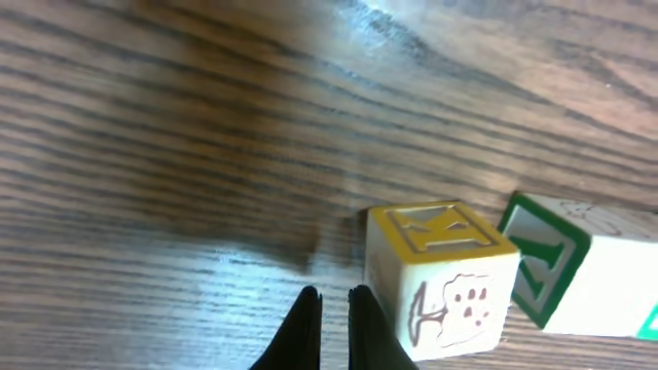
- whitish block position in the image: 442,278
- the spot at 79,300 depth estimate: 9.6 centimetres
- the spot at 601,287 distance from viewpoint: 8.6 centimetres
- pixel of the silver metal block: not in frame
